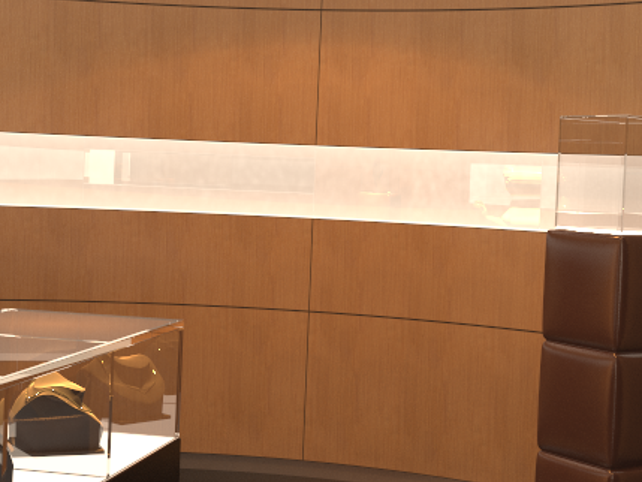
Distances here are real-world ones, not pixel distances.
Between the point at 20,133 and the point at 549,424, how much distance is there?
334cm

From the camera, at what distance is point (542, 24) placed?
676 cm

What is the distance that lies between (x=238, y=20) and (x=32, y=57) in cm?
115

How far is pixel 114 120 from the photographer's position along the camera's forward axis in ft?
24.2

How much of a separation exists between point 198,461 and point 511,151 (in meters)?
2.49

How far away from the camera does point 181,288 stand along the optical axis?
7.45 metres

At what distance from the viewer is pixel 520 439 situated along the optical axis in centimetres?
689

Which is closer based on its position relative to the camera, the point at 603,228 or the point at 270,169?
the point at 603,228

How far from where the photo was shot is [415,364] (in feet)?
23.6

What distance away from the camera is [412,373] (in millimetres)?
7186

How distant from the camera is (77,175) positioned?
24.2 ft

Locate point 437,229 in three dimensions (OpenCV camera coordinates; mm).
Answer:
(626, -61, 7097)

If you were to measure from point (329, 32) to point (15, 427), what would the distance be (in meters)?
4.56

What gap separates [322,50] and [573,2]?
143cm

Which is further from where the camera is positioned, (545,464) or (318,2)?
(318,2)

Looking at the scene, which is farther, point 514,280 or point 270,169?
point 270,169

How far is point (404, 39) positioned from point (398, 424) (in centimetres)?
208

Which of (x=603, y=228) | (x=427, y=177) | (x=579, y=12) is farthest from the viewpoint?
(x=427, y=177)

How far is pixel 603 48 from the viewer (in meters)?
6.55

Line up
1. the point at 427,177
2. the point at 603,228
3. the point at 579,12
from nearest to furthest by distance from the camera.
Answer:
the point at 603,228 < the point at 579,12 < the point at 427,177

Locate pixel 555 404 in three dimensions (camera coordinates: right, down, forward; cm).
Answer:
(102, 71, 576)

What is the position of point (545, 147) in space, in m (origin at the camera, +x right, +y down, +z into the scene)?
(1.15, -0.48, 6.77)

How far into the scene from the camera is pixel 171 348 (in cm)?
413
